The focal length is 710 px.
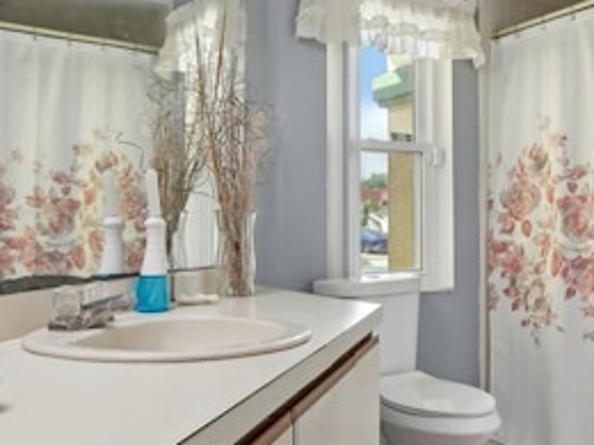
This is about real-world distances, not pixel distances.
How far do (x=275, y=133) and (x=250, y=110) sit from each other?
34cm

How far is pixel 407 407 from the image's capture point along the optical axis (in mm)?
2226

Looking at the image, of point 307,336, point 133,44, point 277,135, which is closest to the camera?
point 307,336

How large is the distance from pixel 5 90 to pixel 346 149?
60.8 inches

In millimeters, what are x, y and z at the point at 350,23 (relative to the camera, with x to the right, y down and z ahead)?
(209, -740, 2647)

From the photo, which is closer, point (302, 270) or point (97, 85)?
point (97, 85)

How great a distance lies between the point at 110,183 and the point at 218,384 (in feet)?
2.80

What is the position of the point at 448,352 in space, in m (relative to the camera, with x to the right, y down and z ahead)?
(0.65, 0.55, 2.96)

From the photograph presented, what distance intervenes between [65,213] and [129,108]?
0.33 metres

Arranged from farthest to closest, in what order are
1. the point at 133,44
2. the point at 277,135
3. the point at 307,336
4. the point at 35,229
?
the point at 277,135, the point at 133,44, the point at 35,229, the point at 307,336

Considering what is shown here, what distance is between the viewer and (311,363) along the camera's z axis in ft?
3.75

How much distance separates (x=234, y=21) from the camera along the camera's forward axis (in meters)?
2.22

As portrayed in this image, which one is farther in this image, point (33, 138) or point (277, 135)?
point (277, 135)

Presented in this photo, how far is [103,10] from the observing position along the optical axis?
164cm

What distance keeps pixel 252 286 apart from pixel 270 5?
106 centimetres

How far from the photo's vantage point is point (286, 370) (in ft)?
3.34

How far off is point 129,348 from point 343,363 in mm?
418

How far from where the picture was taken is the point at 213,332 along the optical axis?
1.54 meters

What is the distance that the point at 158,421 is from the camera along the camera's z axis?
77cm

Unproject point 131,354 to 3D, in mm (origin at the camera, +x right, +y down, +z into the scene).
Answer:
(-235, 192, 1078)

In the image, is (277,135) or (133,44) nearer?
(133,44)

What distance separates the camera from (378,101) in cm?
287

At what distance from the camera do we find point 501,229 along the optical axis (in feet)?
9.58
